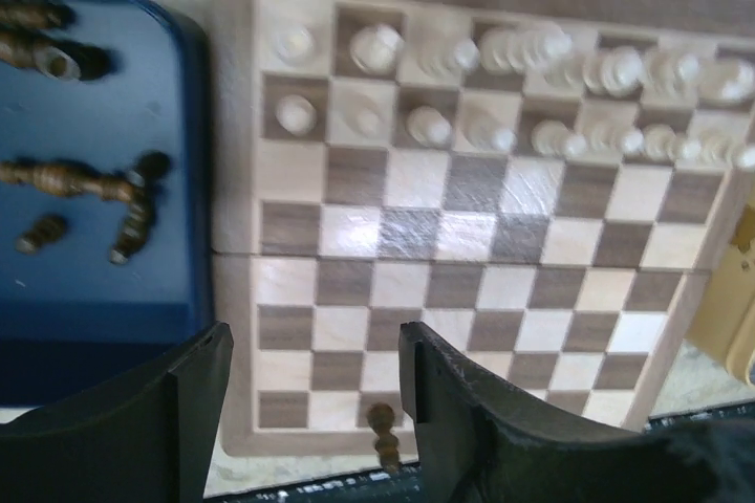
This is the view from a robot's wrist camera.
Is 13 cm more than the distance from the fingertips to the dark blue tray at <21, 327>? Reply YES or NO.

NO

